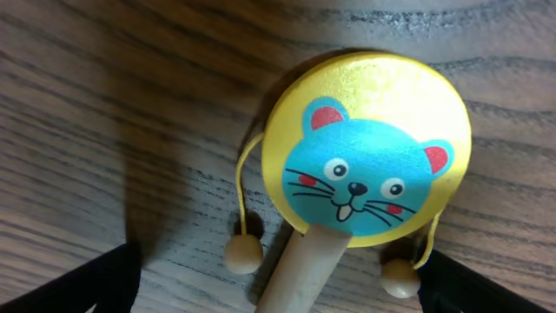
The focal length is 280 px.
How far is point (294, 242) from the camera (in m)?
0.082
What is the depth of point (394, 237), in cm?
7.9
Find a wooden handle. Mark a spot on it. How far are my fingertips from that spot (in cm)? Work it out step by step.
Where the fingertips would meet: at (276, 257), depth ≈ 9.5 cm
Wooden handle: at (314, 251), depth ≈ 7.8 cm
Ahead = object depth − fingertip depth = 7.8 − 9.5 = -1.7 cm
Right of the fingertips ≈ 1.1 cm
Down from the fingertips ≈ -0.8 cm
Distance = √(ahead² + right² + down²) = √((-1.7)² + 1.1² + (-0.8)²) = 2.2 cm
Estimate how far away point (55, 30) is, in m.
0.065
